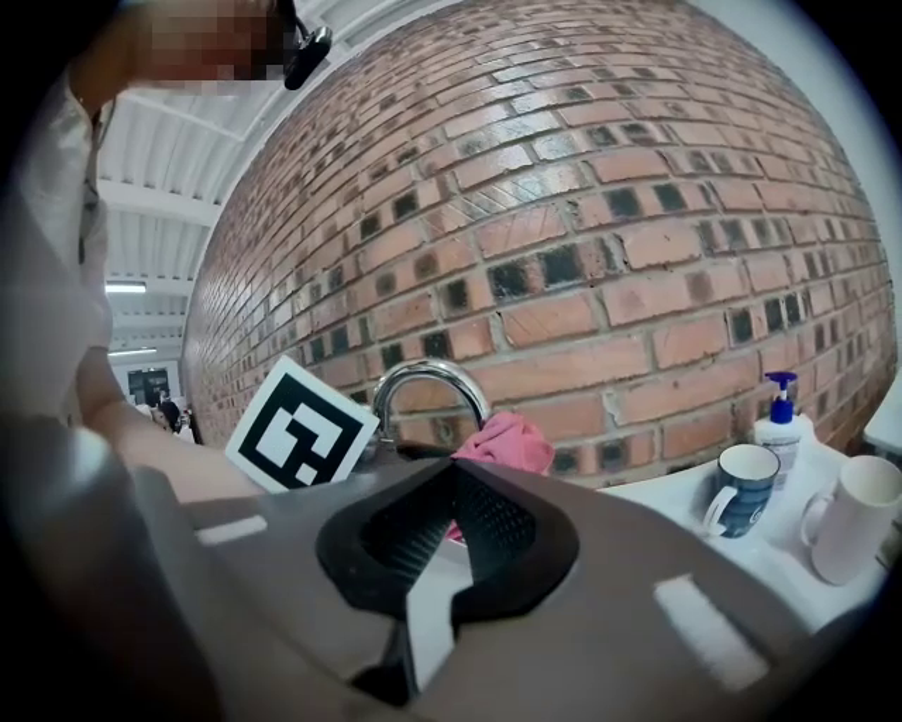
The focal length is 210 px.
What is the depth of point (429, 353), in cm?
30.2
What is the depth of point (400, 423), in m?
0.33
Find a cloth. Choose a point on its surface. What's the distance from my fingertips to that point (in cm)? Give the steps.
Where the fingertips would meet: pixel (440, 456), depth ≈ 10.7 cm
Cloth: pixel (512, 442), depth ≈ 15.6 cm
Forward = object depth - fingertip depth = 15.6 - 10.7 = 4.9 cm
Right of the fingertips ≈ 5.3 cm
Down from the fingertips ≈ 1.3 cm
Total distance = sqrt(forward^2 + right^2 + down^2) = sqrt(4.9^2 + 5.3^2 + 1.3^2) = 7.3 cm
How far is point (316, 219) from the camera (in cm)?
39.2
